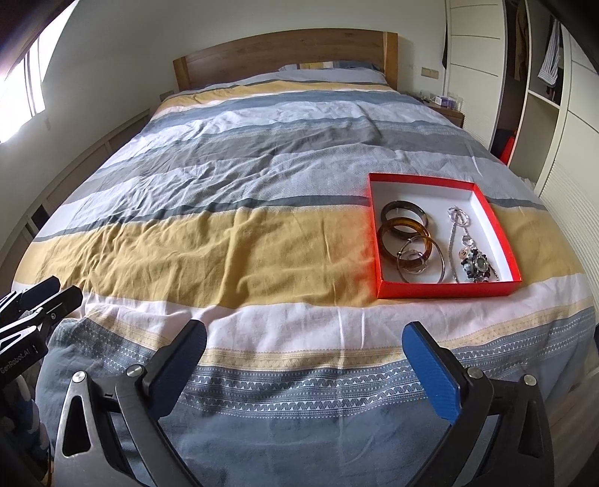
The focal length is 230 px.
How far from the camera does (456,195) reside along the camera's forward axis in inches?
13.36

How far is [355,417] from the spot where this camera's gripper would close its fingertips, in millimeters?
113

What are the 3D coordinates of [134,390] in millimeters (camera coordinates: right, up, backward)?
(-54, -43, -49)

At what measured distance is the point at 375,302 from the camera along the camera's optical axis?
0.246 metres

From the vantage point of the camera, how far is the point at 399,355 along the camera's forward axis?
0.200m

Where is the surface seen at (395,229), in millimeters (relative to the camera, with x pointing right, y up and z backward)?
(127, 37, -305)

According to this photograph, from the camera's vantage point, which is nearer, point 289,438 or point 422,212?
point 289,438

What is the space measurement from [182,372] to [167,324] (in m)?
0.196

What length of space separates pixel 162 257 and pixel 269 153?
1.120 ft

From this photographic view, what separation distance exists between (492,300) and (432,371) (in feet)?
0.771

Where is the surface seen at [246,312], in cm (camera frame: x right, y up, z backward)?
(-6.4, -6.3, -24.5)

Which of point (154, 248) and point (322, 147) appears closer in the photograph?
point (154, 248)

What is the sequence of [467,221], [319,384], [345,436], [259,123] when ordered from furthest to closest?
[259,123], [467,221], [319,384], [345,436]

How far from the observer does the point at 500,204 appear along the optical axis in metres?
0.321

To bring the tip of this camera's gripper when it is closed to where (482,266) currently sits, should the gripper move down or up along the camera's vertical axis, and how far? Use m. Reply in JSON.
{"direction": "up", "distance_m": 0.022}

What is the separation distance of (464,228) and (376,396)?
28.8 centimetres

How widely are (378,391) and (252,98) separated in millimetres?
1395

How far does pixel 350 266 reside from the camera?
0.277 m

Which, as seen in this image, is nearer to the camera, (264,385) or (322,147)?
(264,385)

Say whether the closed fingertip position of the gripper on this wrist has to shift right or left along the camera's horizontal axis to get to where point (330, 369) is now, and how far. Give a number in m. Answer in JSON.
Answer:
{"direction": "right", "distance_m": 0.022}

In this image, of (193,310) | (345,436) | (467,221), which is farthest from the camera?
(467,221)

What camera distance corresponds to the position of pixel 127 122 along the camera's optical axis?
1353 millimetres

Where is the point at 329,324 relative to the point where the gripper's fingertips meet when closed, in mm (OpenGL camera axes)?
(24, -32, -94)

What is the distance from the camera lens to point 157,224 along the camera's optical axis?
36.3cm

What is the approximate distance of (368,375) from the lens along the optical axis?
18.8 centimetres

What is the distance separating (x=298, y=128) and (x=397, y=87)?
5.225 ft

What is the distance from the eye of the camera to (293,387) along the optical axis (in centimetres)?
19.0
